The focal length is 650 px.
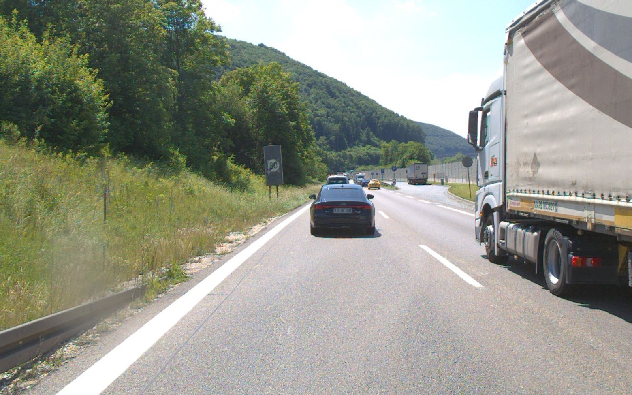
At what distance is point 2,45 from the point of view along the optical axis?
84.5ft

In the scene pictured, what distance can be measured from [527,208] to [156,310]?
5.88 m

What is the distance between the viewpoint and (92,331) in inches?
270

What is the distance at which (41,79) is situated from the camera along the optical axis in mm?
26914

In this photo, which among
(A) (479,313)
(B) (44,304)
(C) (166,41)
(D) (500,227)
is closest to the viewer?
(B) (44,304)

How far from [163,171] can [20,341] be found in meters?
28.3

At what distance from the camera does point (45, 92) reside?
26.2 m

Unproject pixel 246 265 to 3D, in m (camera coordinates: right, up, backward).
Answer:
(-1.28, -1.19, -12.17)

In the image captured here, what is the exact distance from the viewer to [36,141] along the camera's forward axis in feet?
86.1

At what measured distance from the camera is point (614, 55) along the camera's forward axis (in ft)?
23.4

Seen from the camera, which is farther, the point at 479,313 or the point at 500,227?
the point at 500,227

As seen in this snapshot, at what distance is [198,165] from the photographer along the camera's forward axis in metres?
41.4

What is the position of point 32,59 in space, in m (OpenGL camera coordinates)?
(-11.48, 5.32, -26.55)

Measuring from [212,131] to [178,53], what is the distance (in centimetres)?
551

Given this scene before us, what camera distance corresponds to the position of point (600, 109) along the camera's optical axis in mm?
7532

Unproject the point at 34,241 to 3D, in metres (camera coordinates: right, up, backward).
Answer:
(-5.51, -0.82, -12.95)

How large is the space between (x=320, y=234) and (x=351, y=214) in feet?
5.11

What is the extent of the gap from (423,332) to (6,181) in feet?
34.6

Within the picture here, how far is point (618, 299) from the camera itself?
8.32m

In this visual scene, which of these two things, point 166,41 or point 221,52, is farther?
point 221,52

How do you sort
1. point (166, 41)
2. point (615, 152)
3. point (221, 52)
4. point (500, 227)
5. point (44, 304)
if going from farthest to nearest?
point (221, 52), point (166, 41), point (500, 227), point (615, 152), point (44, 304)

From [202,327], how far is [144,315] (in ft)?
2.90
